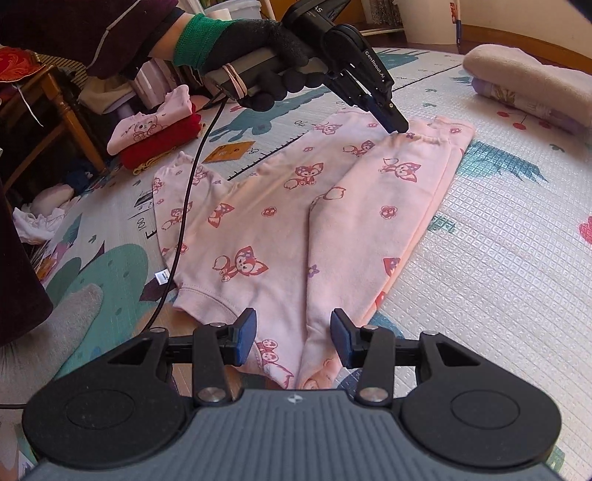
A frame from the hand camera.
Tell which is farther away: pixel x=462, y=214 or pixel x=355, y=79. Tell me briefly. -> I'd go with pixel x=355, y=79.
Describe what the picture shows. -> A pink garment with a red cartoon print lies on a patterned mat in front of a gripper with blue-tipped fingers, while a gloved hand holds another black gripper over it and folded cloths sit nearby.
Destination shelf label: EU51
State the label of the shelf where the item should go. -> The item should go to the shelf labelled EU51.
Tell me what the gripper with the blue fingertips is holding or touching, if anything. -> It doesn't appear to be gripping anything; its blue-tipped fingers are open by the edge of the pink garment.
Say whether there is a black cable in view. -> Yes, there is.
